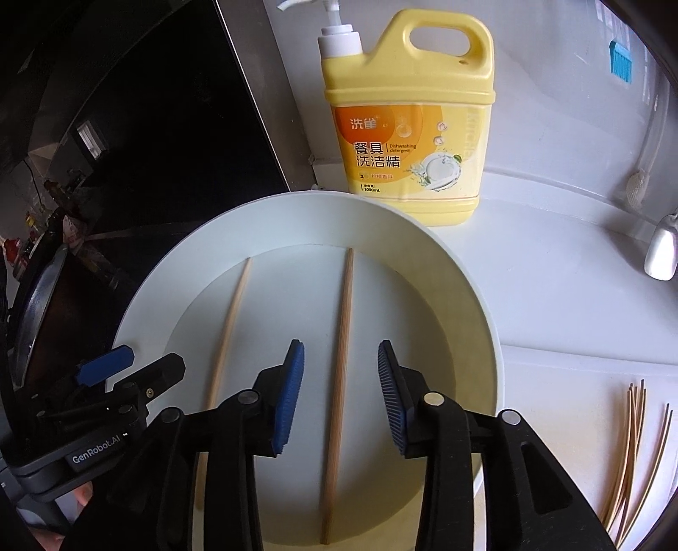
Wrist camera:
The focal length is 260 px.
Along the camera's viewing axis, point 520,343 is 180 millimetres out.
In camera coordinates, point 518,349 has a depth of 170 millimetres.
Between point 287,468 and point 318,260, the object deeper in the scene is point 318,260.
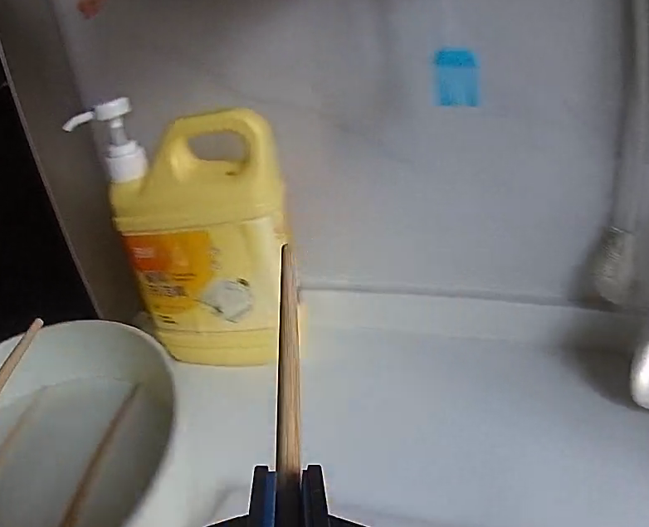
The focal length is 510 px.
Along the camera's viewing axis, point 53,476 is 322 millimetres out.
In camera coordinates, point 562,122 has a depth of 348 millimetres.
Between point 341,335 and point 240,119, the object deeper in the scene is point 341,335.
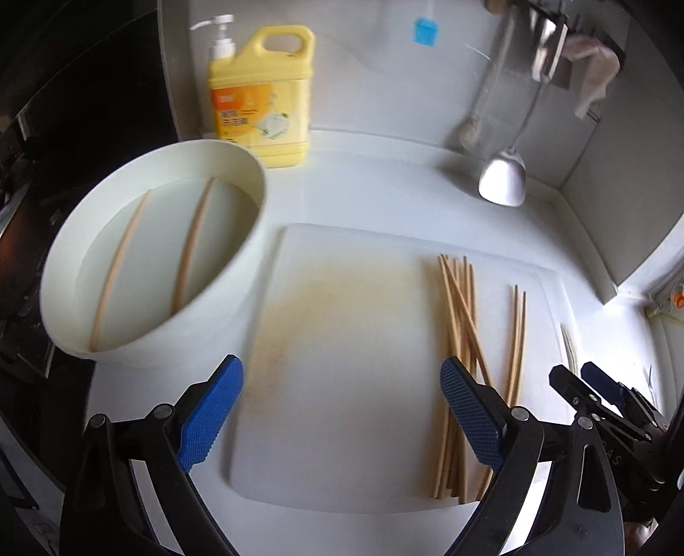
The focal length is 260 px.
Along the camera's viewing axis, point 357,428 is 180 millimetres out.
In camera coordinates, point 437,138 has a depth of 383 millimetres.
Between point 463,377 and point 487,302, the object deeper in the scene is point 487,302.
